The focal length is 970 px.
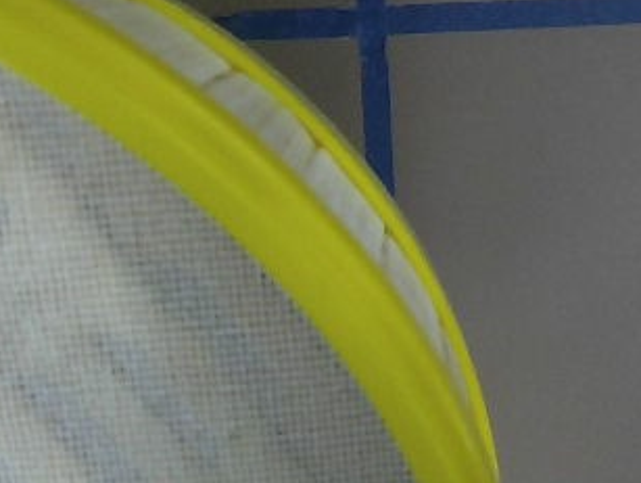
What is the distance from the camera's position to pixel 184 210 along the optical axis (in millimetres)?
149

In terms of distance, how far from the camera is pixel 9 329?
0.548 ft

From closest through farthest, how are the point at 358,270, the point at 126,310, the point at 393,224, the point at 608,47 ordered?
the point at 358,270, the point at 393,224, the point at 126,310, the point at 608,47

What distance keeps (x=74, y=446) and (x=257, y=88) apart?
0.079m

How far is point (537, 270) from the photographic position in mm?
360

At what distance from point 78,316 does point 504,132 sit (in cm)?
21.9

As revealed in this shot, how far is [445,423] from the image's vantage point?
0.383 ft

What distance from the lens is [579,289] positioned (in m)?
0.362

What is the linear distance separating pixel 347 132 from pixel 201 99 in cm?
24.2

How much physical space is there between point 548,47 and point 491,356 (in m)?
0.119

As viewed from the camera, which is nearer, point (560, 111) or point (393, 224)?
point (393, 224)

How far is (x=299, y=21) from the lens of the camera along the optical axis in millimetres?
340

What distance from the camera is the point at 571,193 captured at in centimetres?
35.2

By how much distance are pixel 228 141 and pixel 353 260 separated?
1.9 cm

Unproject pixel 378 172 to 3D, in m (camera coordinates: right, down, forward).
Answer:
(0.021, -0.025, 0.353)

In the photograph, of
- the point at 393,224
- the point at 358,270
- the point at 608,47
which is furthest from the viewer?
the point at 608,47

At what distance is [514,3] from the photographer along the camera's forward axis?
335mm

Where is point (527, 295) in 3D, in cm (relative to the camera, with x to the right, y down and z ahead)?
(7.9, 2.1, 36.3)

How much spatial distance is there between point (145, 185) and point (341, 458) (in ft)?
0.174

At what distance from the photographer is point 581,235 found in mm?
356

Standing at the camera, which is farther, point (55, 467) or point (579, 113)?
point (579, 113)

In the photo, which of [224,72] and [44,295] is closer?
[224,72]

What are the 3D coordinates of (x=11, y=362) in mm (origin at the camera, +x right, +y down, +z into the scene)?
(-52, 21, 169)
